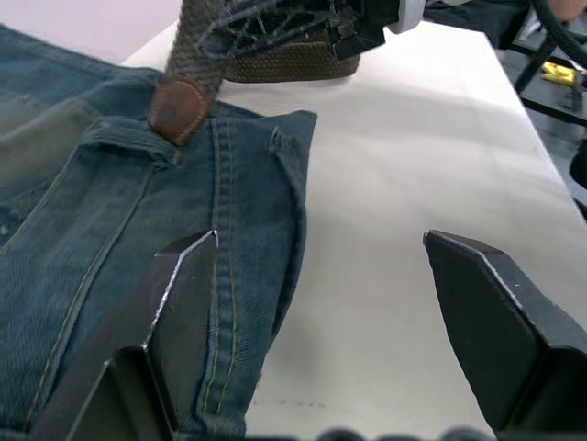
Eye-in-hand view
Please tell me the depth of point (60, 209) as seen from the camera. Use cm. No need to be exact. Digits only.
19
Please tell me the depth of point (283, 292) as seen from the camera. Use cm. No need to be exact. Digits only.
18
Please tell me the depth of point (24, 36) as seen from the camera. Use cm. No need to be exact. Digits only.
34
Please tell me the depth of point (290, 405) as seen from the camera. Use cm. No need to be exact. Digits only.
15
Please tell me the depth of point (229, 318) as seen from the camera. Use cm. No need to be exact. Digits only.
16
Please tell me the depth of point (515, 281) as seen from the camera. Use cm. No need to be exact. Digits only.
7
